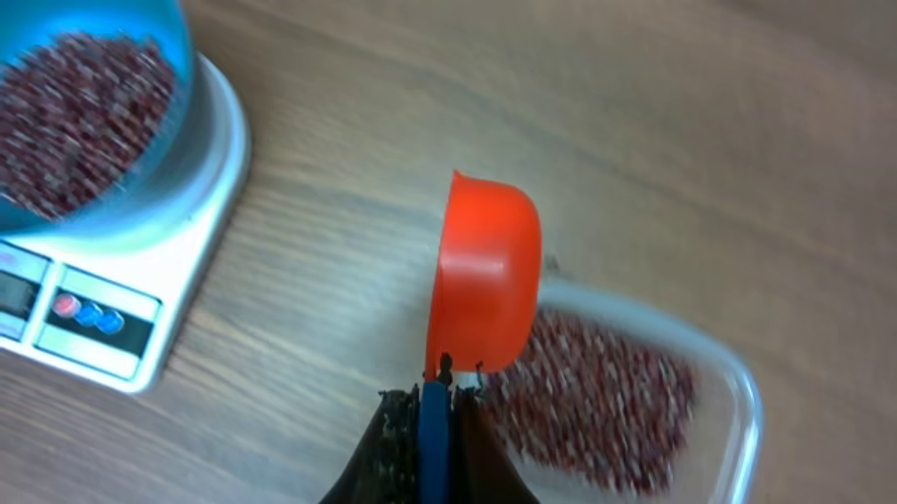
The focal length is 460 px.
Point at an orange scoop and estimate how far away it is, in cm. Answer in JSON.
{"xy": [491, 247], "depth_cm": 12.1}
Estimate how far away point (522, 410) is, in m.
0.272
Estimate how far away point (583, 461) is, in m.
0.276
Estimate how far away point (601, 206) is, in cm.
33.0
